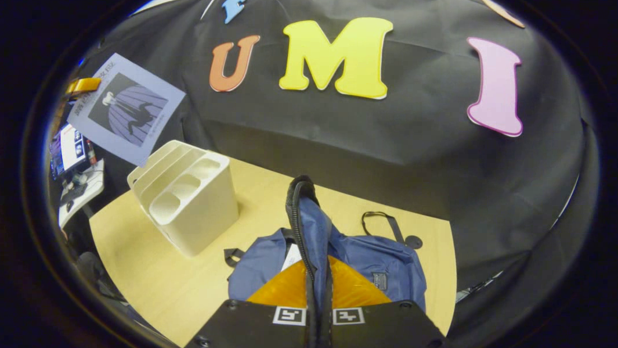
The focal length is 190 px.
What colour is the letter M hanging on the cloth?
Yellow
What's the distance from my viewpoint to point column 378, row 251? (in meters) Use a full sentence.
Point column 378, row 251 lies at roughly 0.351m from the camera.
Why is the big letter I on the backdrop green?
The letter I is actually pink, not green.
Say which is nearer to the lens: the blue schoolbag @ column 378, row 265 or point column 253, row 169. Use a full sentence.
Comparing how far the blue schoolbag @ column 378, row 265 and point column 253, row 169 are from the camera, the nearer is the blue schoolbag @ column 378, row 265.
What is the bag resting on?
It is resting on a light wood-coloured tabletop.
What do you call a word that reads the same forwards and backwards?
A palindrome
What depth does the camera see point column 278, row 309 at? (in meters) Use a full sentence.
The photo places point column 278, row 309 at a depth of 0.063m.
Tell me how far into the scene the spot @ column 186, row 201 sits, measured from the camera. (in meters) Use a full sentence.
From where the picture was taken, the spot @ column 186, row 201 is about 0.325m away.
